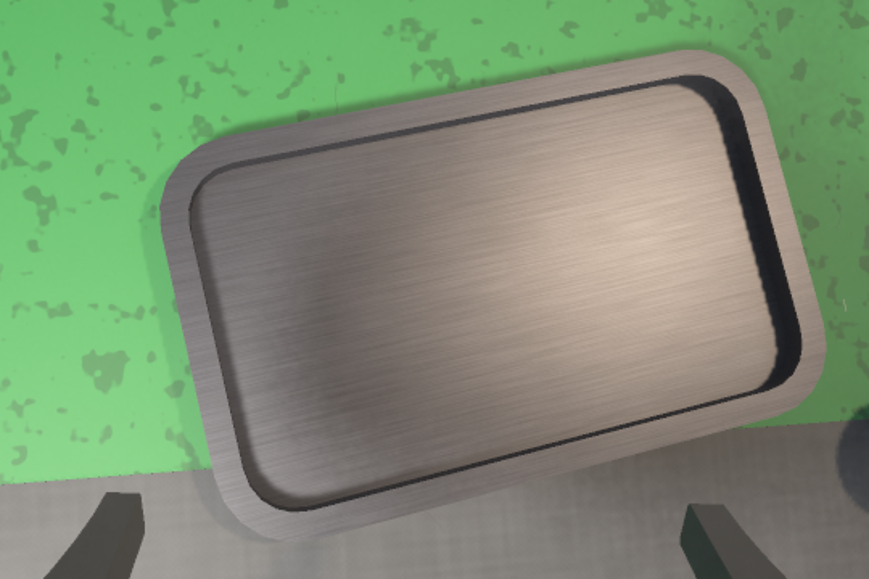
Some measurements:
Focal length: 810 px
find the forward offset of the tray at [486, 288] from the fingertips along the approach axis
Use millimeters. Estimated 109 millimeters.
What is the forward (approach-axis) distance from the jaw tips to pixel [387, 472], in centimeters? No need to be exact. About 8 centimeters.
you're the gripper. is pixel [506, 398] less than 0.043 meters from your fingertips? nope
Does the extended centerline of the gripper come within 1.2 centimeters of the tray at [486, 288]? nope
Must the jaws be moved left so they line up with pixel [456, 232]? nope
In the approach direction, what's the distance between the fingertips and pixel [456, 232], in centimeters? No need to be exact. It's 12 centimeters.
